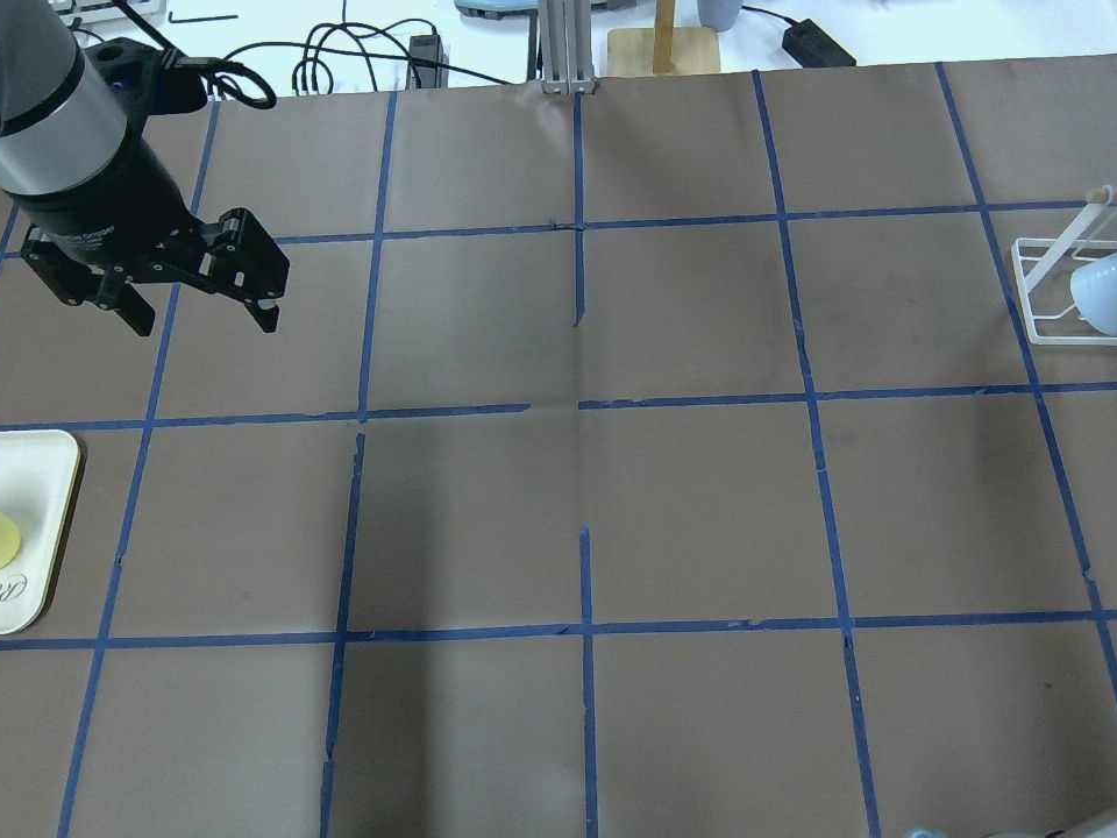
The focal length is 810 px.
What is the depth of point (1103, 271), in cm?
77.2
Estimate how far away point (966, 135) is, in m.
0.999
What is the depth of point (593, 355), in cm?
90.8
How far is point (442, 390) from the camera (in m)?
0.901
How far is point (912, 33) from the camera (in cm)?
118.3
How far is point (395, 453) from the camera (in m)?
0.874
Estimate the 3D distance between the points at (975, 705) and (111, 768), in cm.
80.0
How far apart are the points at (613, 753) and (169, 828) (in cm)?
40.8
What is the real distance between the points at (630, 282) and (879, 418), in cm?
31.4
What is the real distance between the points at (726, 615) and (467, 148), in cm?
65.7
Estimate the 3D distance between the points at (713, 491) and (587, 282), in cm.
28.9
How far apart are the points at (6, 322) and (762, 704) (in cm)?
96.1
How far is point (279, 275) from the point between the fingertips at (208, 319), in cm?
9.0
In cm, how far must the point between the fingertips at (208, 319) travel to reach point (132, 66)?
17.5
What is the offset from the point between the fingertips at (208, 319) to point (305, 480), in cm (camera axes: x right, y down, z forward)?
-2.2, 13.7, 28.7
